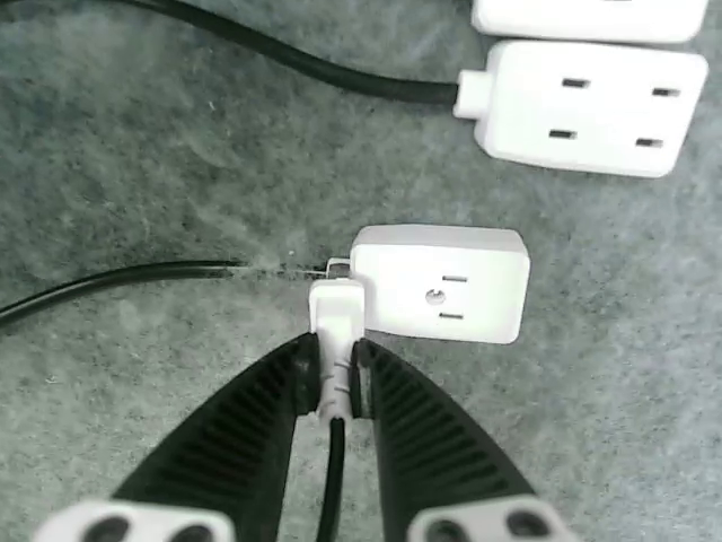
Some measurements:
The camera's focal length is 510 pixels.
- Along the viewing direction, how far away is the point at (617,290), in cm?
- Around 16.7 cm
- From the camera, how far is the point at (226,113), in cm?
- Around 14.0 cm
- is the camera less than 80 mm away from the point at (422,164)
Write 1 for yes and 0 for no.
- 0
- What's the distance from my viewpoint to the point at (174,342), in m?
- Around 0.170 m
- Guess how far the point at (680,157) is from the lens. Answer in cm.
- Around 14.9 cm
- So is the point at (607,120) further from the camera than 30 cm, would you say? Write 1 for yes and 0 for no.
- 0
